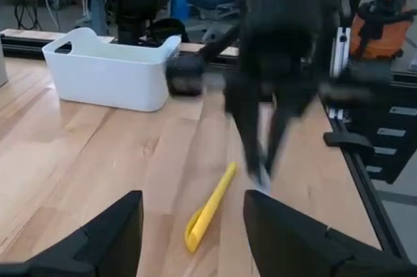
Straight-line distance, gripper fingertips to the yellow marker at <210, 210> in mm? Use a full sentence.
Distance from the claw tips to the yellow marker at <210, 210> is estimated at 201mm.

